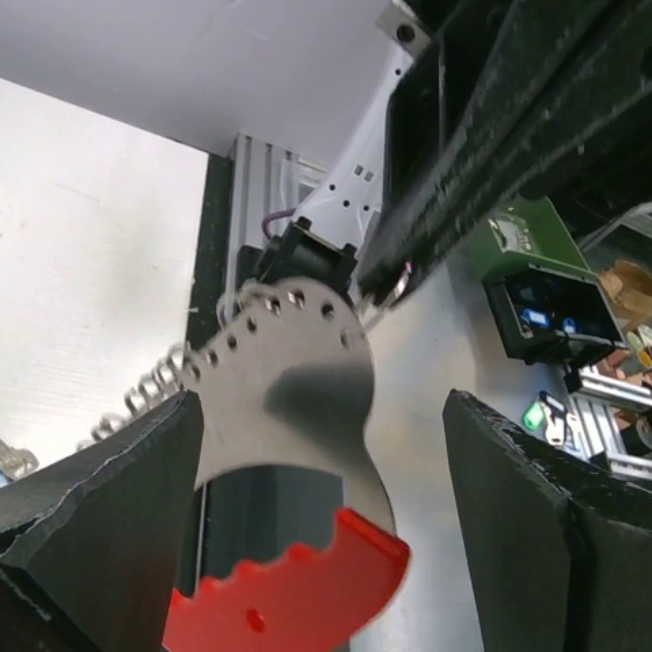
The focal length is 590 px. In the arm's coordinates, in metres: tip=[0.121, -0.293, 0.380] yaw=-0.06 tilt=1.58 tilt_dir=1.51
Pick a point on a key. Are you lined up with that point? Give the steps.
Key: at (18, 461)
Going straight down, the gripper lands at: (326, 404)
Error right in the picture ≈ -0.086 m
Error up in the picture ≈ 0.130 m, after correcting for the viewing angle (in raw pixels, the point is below the landing spot)
Picture right, in the arm's axes = (cos(yaw), sin(yaw)) = (cos(-0.06), sin(-0.06)) = (0.998, -0.060)
Picture up, in the arm's axes = (-sin(yaw), cos(yaw)) = (0.060, 0.998)
Move = error right × picture right + error up × picture up = -0.086 × (0.998, -0.060) + 0.130 × (0.060, 0.998) = (-0.078, 0.135) m
New position = tip + move = (0.121, -0.293) + (-0.078, 0.135) = (0.043, -0.158) m
Length of the move = √((-0.078)² + 0.135²) = 0.156 m
Lined up (within 0.02 m)? 0.156 ≥ 0.02, so no
